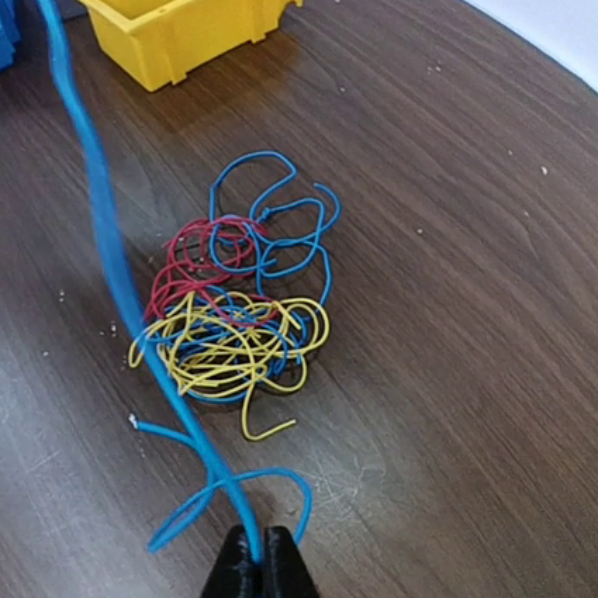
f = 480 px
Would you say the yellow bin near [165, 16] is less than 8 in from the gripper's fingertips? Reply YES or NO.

NO

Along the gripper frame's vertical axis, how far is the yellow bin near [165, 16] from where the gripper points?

up 6.1 in

